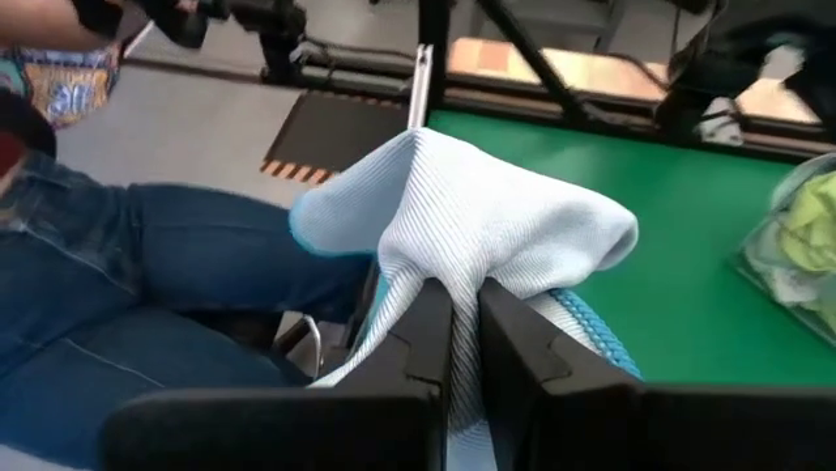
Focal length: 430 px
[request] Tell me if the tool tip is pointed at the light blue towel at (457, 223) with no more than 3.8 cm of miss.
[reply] Yep
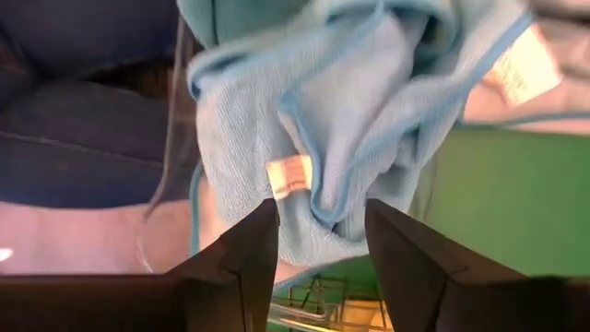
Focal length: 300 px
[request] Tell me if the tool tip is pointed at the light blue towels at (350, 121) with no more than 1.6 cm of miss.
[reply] Nope
